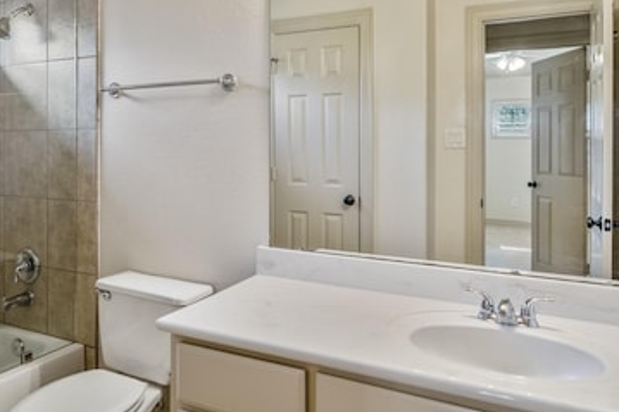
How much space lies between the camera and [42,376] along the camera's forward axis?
6.94 feet

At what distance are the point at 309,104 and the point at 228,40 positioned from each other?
17.1 inches

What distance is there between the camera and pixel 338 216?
1.76 meters

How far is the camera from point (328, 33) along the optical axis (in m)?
1.68

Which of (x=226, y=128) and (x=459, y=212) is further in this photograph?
(x=226, y=128)

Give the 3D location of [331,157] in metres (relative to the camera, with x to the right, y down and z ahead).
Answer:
(0.07, -0.18, 1.73)

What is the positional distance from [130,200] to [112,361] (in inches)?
25.6

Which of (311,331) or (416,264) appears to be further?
(416,264)

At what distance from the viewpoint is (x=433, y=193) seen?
1.62 meters

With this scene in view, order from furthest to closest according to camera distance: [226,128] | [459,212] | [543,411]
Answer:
[226,128], [459,212], [543,411]

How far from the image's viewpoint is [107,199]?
7.11 feet

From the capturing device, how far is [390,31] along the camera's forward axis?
1589 mm

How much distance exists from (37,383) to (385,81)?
1.88m

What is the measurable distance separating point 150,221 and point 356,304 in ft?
3.27

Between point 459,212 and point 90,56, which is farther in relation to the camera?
point 90,56

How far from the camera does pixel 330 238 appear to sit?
1782 millimetres

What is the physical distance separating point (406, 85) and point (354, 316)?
2.41 ft

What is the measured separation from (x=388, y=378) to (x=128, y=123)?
1.54m

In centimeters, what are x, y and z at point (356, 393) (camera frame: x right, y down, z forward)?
(10, 41, 117)

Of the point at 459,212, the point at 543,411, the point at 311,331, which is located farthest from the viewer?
the point at 459,212

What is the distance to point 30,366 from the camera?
2.08 metres

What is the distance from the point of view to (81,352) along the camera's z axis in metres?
2.28

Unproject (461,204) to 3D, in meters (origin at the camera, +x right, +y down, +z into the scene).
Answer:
(0.46, -0.01, 1.60)
